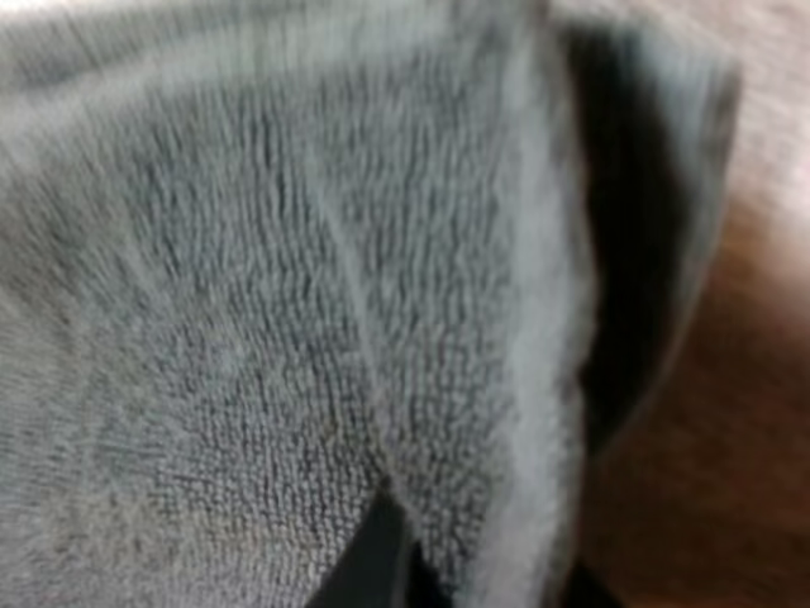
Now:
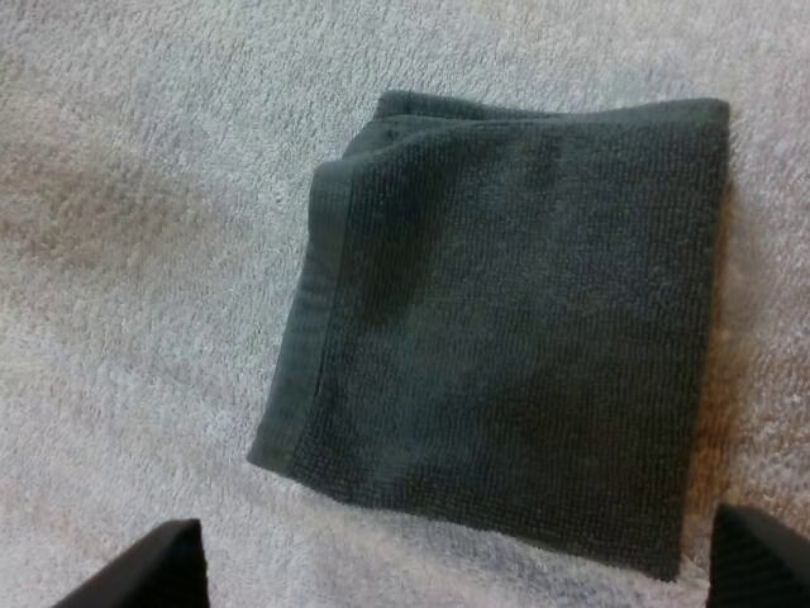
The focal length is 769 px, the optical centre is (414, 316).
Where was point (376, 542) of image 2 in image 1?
out of view
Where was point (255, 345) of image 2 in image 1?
out of view
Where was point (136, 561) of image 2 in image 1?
on the gripper
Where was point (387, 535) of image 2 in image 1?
out of view
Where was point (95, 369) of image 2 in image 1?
out of view
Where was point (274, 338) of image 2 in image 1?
out of view
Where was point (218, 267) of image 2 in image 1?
out of view
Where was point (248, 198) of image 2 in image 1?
out of view
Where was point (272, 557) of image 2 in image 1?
out of view
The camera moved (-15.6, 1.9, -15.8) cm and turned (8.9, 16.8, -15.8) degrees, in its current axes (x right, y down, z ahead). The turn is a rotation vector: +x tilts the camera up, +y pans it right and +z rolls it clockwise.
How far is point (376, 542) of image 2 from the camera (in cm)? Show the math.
Same point in image 1: out of view, so can't triangulate
Depth by eye ~ 29.7 cm
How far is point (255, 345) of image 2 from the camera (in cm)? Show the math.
Same point in image 1: out of view, so can't triangulate
Depth by eye ~ 32.2 cm
